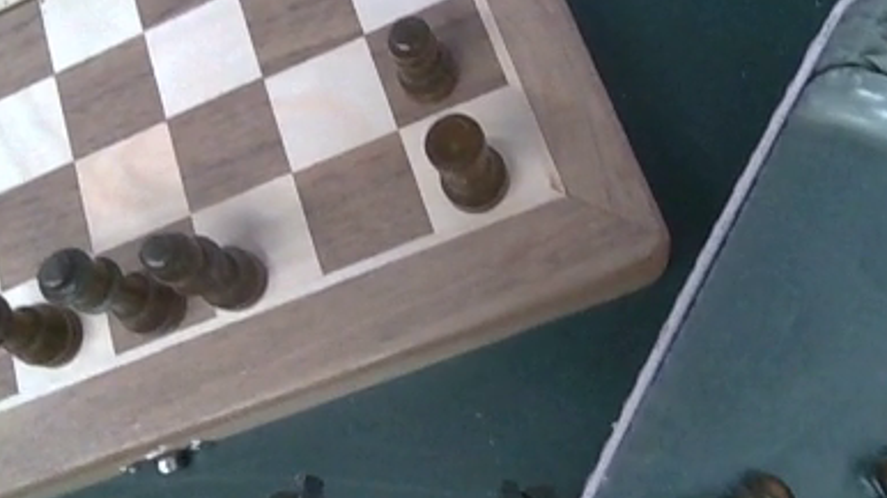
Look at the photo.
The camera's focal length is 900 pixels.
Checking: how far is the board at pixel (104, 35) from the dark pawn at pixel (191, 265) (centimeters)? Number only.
10.1
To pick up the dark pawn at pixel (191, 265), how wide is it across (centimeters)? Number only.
1.3
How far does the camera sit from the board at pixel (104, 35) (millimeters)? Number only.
267
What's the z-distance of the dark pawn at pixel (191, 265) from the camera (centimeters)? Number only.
20.1
